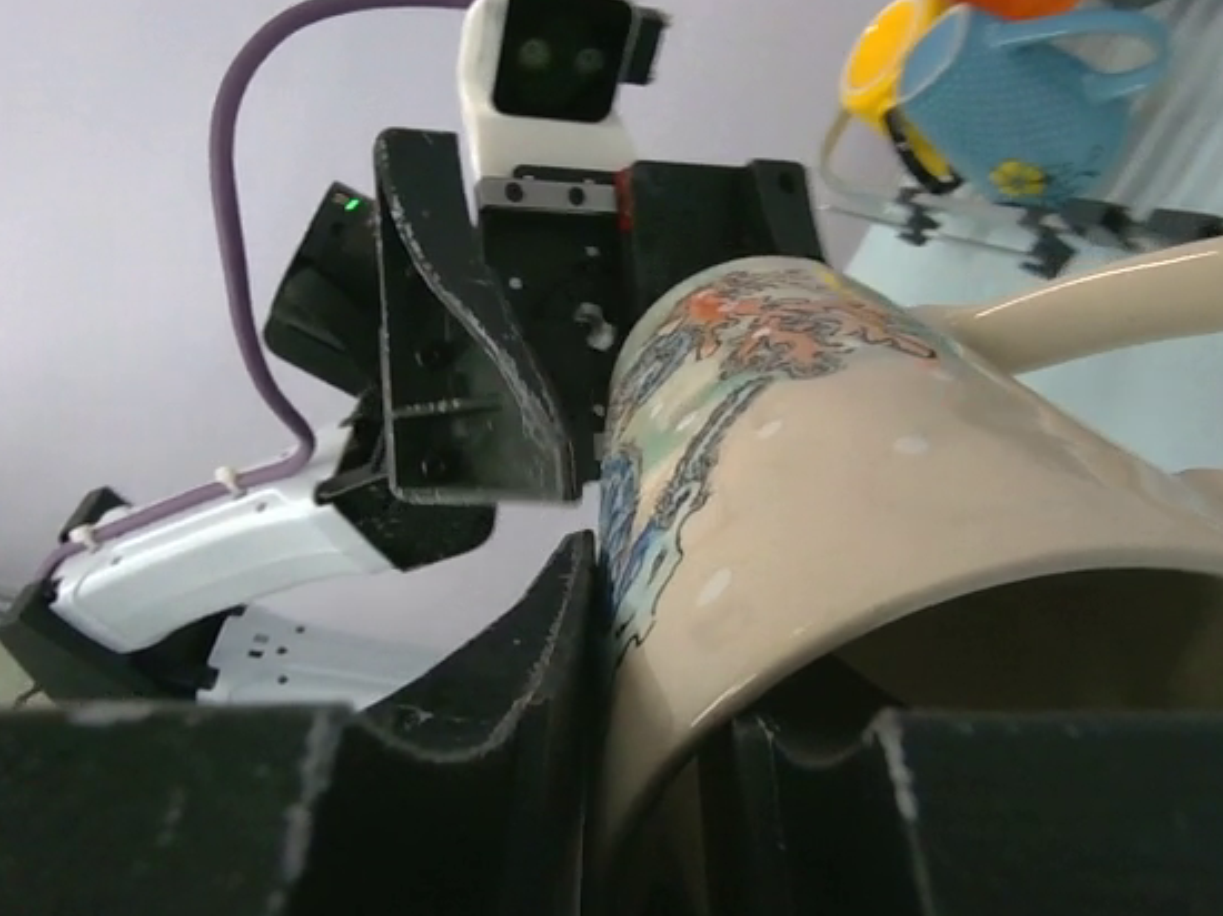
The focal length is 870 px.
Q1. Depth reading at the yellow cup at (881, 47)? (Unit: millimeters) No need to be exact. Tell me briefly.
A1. That's 538mm.

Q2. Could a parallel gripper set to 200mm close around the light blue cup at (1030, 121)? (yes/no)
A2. Yes

